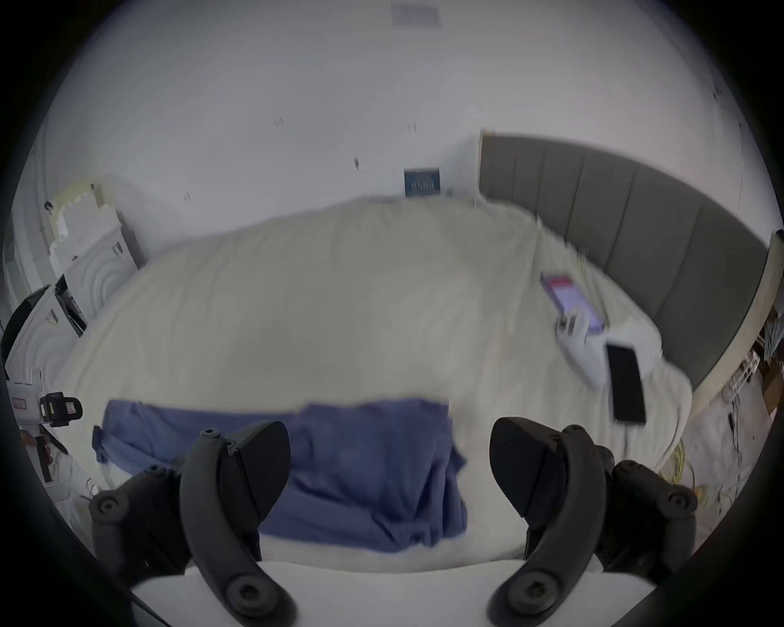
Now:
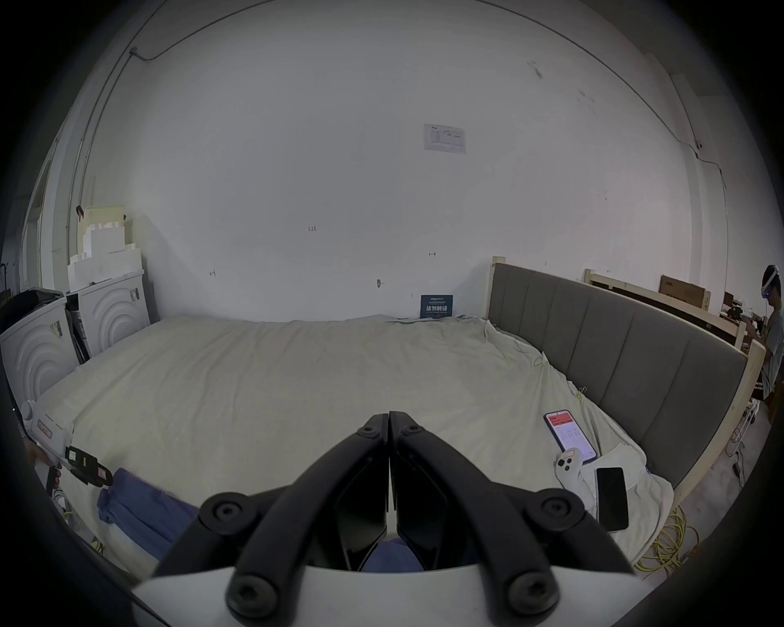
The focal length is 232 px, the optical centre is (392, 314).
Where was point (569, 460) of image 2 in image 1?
[572, 320]
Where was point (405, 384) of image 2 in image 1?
[381, 246]
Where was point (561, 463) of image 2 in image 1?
[563, 325]
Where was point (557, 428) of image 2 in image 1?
[557, 289]
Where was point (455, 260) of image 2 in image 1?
[438, 134]
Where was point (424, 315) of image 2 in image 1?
[409, 192]
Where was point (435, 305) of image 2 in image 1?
[420, 182]
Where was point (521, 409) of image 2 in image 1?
[513, 266]
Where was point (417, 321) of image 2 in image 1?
[402, 200]
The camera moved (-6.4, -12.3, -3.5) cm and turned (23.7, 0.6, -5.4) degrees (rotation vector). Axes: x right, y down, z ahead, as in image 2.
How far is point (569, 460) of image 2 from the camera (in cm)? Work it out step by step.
Match in image 1: (572, 320)
Lens distortion: too large to triangulate
Depth: about 29.2 cm
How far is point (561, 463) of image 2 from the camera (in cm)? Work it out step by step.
Match in image 1: (563, 325)
Lens distortion: too large to triangulate
Depth: about 30.3 cm
